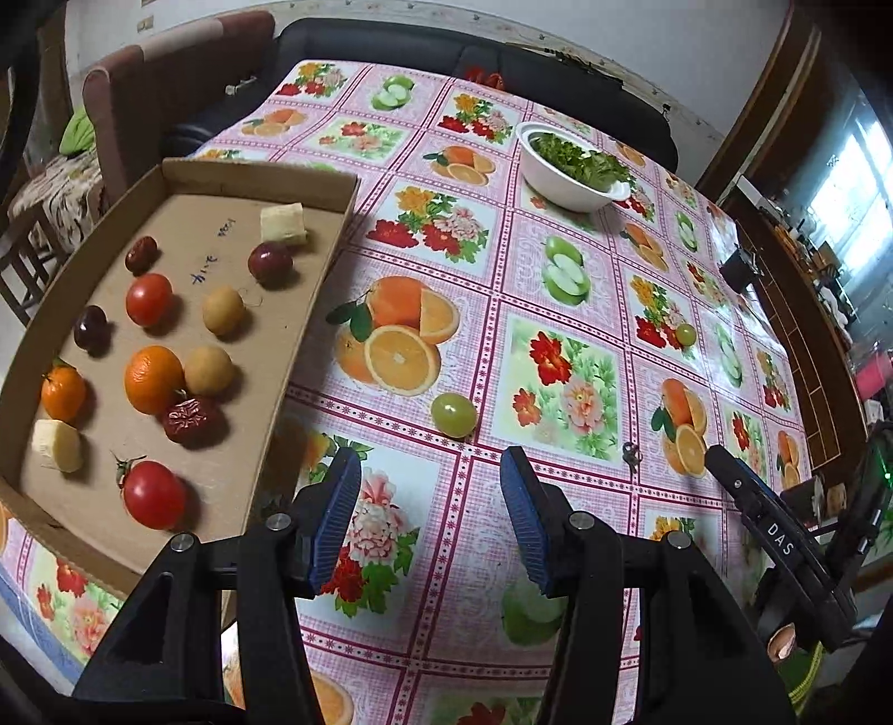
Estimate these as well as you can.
Input: How much jaw opening does the green grape at <454, 414> require, in inches?
Output: 1 inch
Input: Which has the larger distance to the camera, the green grape at <454, 414> or the cardboard tray?
a: the green grape b: the cardboard tray
Output: b
